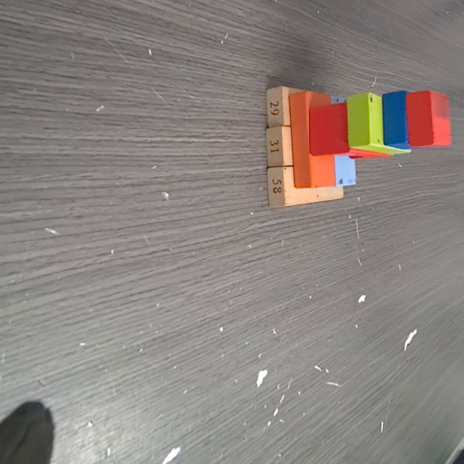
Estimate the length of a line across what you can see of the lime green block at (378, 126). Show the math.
Actual size ≈ 3.2 cm
Opposite edges: (376, 94), (380, 152)
Size in the image = √((380 - 376)² + (152 - 94)²) = 58 px
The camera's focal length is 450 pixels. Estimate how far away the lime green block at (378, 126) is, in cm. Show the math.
Depth = focal length × actual size / size in the image = 450 × 3.2 / 58 = 24.8 cm
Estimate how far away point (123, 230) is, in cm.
21.7
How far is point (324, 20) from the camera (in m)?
0.369
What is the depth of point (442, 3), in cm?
59.8
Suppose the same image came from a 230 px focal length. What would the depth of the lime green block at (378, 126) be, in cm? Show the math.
Depth = focal length × actual size / size in the image = 230 × 3.2 / 58 = 12.7 cm
